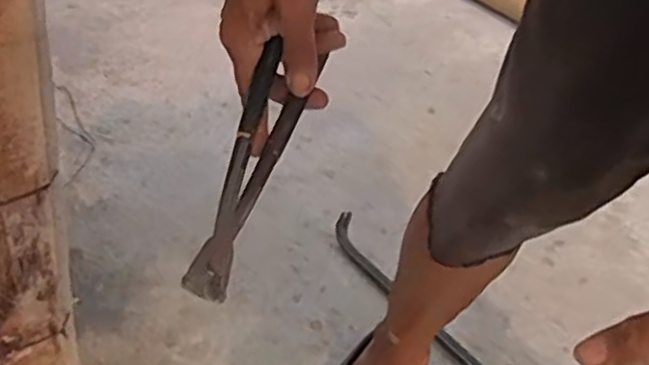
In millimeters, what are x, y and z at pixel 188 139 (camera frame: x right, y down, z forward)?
(-267, -84, 1313)

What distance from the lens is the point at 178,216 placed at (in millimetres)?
1141

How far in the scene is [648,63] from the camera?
0.466 meters

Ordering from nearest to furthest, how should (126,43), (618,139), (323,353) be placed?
(618,139) < (323,353) < (126,43)

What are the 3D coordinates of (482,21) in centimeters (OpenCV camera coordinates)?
(38.7, -41.4, 180.3)

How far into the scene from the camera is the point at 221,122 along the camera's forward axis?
1377mm

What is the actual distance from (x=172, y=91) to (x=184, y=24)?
12.64 inches

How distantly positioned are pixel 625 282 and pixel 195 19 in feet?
3.608

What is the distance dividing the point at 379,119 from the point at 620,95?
97.5cm

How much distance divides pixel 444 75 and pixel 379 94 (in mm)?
178

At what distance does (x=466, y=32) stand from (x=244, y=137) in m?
1.408

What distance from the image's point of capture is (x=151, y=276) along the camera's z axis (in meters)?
1.033

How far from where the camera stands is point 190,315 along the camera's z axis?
0.990 metres

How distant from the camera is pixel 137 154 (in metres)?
1.249

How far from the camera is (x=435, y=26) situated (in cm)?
179.5

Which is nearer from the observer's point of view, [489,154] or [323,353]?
[489,154]

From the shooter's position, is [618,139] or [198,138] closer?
[618,139]

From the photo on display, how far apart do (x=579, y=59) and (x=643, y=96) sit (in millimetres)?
43

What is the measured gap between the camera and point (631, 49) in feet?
1.527

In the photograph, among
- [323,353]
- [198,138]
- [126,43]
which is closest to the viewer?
[323,353]

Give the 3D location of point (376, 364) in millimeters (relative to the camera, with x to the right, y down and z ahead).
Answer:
(51, 201, 845)

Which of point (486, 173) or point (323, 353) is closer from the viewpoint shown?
point (486, 173)

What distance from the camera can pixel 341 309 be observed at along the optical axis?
40.76 inches
